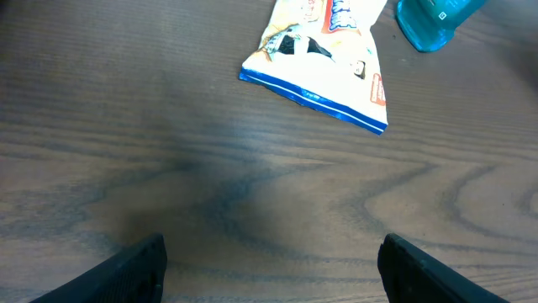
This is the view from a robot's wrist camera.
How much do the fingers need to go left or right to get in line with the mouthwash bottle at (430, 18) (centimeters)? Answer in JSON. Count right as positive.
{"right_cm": 17.8}
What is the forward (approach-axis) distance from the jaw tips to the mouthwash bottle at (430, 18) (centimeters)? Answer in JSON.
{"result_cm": 26.6}
